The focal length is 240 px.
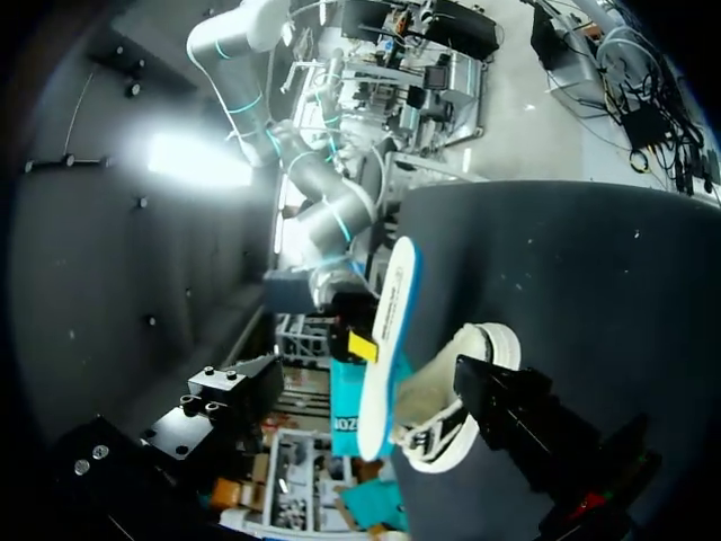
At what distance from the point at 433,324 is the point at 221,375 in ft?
1.315

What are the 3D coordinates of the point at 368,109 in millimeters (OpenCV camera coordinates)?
(18, -2943, 3441)

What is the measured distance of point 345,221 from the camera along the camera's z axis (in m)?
0.433

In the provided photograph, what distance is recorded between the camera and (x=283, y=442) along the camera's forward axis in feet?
6.542

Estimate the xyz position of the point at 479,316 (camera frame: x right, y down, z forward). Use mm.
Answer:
(147, 51, 288)

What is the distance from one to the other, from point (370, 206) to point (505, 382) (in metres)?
0.414

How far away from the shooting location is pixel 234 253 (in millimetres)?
4944

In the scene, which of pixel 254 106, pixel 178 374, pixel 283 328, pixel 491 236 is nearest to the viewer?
pixel 491 236

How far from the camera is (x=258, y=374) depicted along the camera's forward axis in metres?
0.081

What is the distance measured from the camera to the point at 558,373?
146 millimetres

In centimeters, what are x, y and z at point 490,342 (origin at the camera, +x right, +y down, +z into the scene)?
(12.1, 6.4, 20.7)

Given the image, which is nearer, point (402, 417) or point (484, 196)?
point (402, 417)

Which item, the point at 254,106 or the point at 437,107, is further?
the point at 437,107

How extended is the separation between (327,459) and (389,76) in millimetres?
3622

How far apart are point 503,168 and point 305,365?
4.592 meters

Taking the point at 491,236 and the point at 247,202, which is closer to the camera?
the point at 491,236

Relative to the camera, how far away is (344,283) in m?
0.373

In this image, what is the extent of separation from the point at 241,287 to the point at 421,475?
6.271m

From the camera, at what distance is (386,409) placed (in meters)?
0.186

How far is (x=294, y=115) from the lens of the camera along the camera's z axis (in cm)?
456.4

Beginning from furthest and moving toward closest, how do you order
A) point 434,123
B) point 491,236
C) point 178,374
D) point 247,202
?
point 247,202
point 178,374
point 434,123
point 491,236

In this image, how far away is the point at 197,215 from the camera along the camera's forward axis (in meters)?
3.158

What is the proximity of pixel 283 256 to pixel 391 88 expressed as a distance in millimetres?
5007
